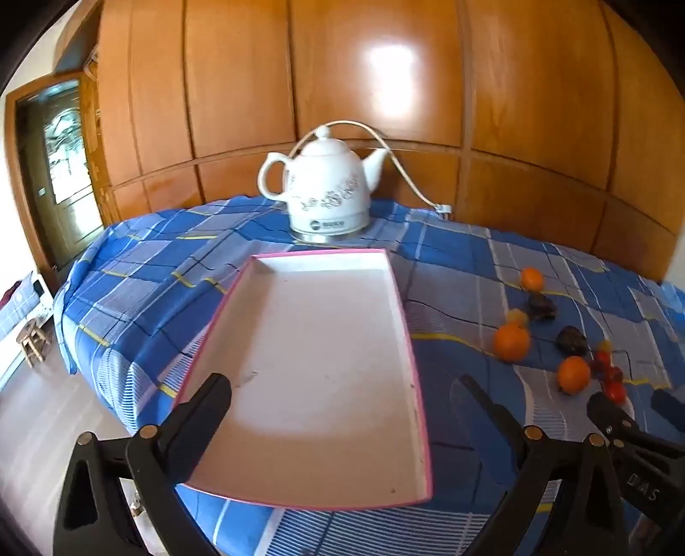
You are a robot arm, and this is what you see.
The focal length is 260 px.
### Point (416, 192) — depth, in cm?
52.2 centimetres

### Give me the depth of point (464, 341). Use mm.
228 millimetres

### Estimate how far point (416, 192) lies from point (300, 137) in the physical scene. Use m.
0.288 metres

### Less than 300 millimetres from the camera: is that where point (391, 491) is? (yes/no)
yes

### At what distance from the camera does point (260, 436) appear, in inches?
6.3 inches

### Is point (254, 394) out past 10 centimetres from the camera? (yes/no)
yes

